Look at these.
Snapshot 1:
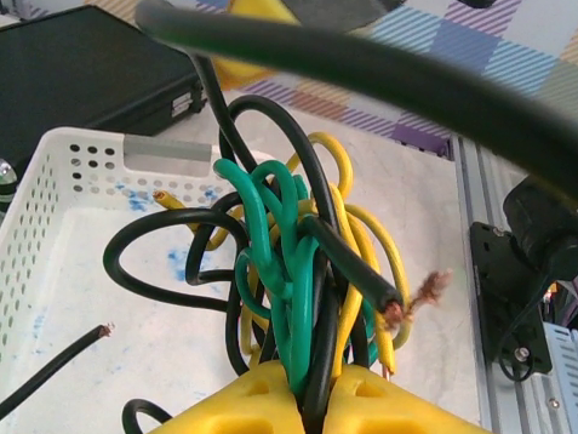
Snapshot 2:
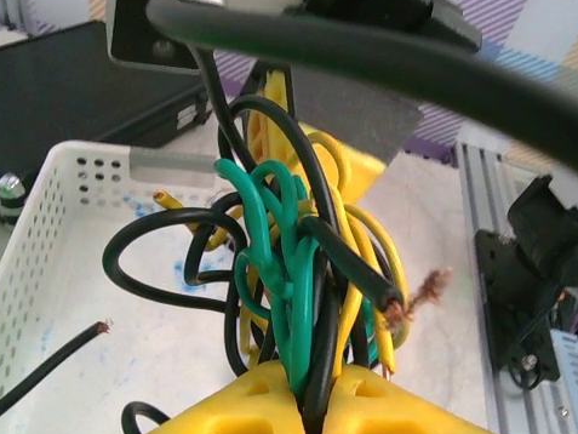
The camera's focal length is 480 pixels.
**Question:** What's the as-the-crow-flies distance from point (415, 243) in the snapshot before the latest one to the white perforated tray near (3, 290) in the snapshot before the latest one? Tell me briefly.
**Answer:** That's roughly 16.2 inches.

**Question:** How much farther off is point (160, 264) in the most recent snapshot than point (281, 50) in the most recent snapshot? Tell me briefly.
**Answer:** Point (160, 264) in the most recent snapshot sits 15.6 inches further back.

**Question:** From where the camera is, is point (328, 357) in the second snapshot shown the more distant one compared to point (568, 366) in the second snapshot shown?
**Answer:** No.

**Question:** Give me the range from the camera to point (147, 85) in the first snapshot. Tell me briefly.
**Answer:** Somewhere near 21.3 inches.

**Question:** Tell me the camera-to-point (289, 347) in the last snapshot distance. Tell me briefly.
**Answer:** Close to 3.4 inches.

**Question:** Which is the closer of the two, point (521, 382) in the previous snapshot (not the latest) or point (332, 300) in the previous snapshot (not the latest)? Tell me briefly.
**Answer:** Point (332, 300) in the previous snapshot (not the latest), it seems.

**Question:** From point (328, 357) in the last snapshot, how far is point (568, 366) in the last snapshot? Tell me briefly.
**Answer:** 19.9 inches or so.

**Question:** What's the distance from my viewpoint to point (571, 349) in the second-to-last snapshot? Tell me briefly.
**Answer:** The depth is 19.4 inches.

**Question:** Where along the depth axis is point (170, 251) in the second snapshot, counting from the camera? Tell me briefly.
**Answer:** Around 18.7 inches.

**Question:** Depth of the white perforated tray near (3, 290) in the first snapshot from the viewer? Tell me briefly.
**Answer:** The white perforated tray near (3, 290) in the first snapshot sits about 13.3 inches away.

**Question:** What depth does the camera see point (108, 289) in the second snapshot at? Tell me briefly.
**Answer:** 16.9 inches, roughly.

